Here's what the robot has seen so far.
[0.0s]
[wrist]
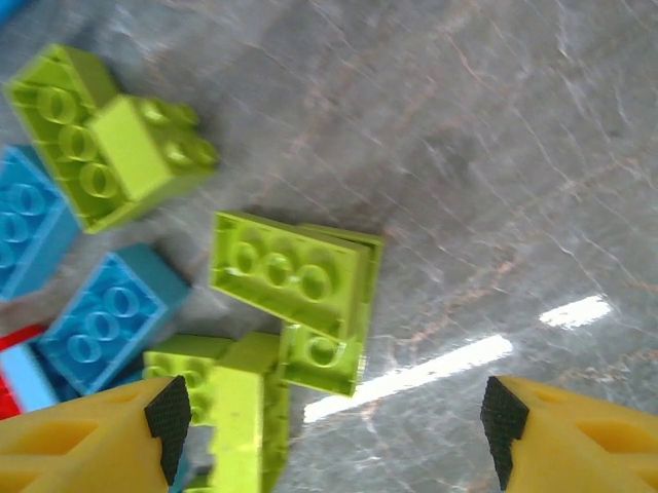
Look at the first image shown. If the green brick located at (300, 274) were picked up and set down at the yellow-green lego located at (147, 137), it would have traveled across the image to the left.
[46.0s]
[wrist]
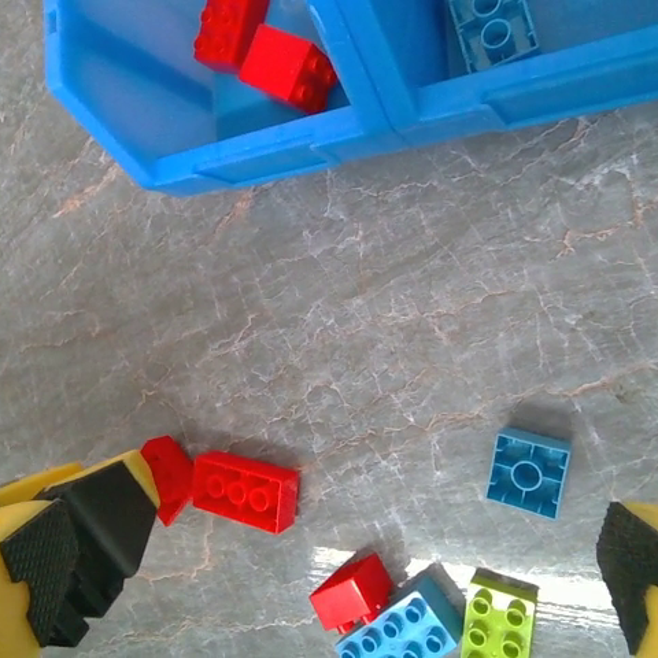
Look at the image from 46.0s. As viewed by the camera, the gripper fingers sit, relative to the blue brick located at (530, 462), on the left.
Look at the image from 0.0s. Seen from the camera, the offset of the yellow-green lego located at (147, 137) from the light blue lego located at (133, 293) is 1.8 cm to the right, 5.5 cm up and 2.7 cm back.
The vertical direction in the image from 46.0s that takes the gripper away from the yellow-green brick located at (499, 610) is up.
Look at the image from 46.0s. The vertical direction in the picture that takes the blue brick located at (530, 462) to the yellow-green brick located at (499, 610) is down.
